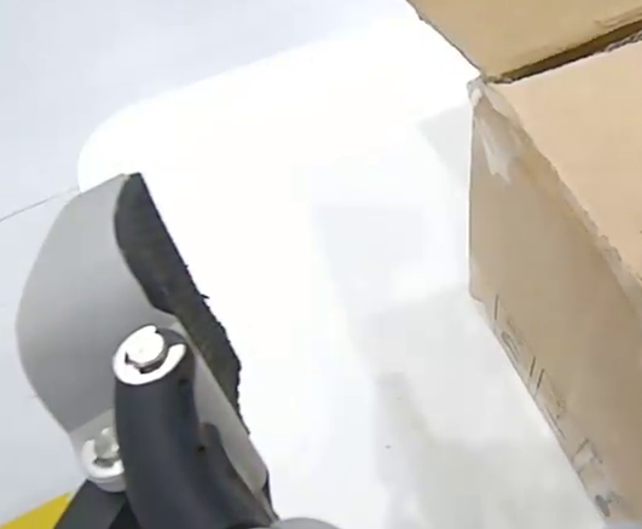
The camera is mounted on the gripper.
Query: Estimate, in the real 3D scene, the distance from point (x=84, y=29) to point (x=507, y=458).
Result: The distance is about 1620 mm.
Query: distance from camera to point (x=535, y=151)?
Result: The camera is 133 mm from point (x=535, y=151).
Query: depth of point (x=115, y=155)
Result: About 404 mm from the camera.
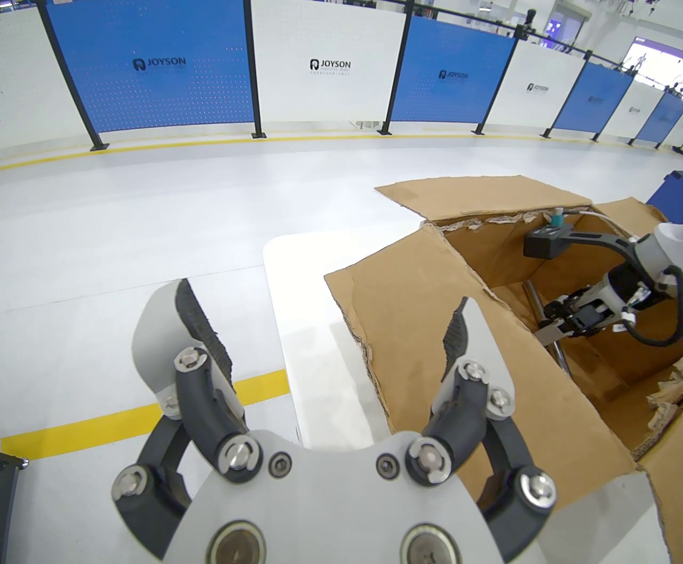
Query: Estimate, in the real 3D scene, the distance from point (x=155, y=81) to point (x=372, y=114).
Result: The distance is about 2075 mm.
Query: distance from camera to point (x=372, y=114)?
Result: The camera is 2764 mm from point (x=372, y=114).
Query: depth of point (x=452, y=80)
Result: About 2782 mm from the camera.
